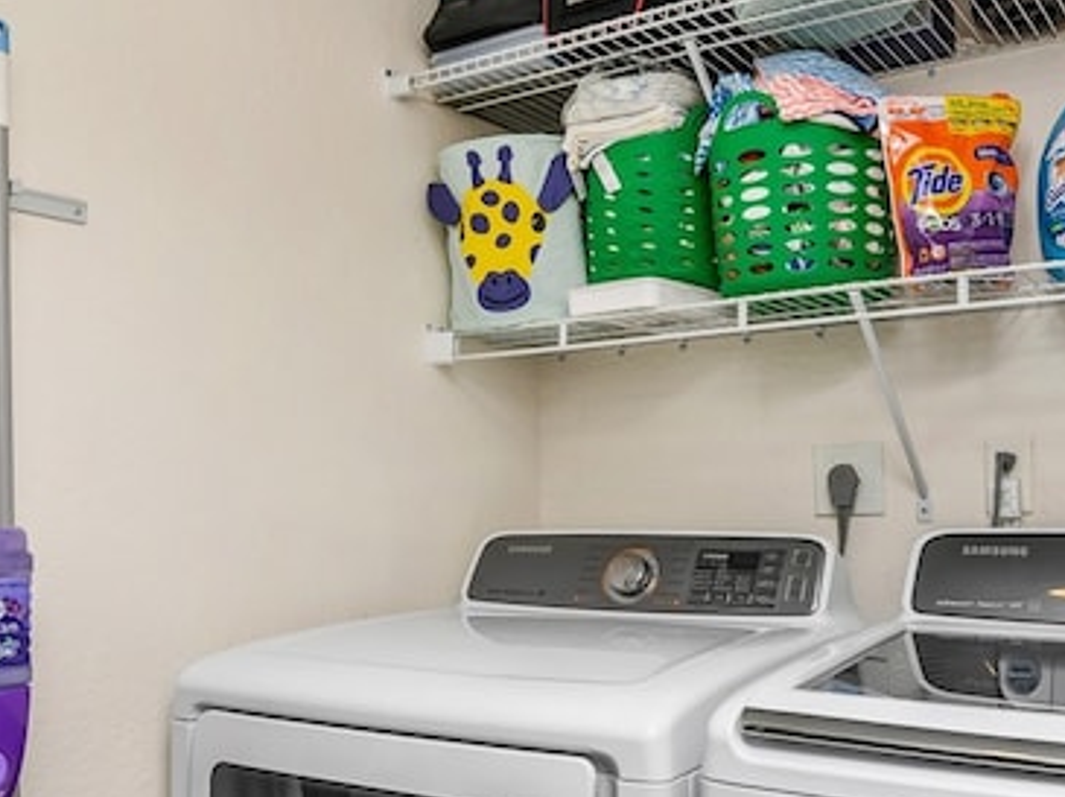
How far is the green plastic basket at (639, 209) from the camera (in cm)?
178.7
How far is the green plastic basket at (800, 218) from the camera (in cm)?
163.5
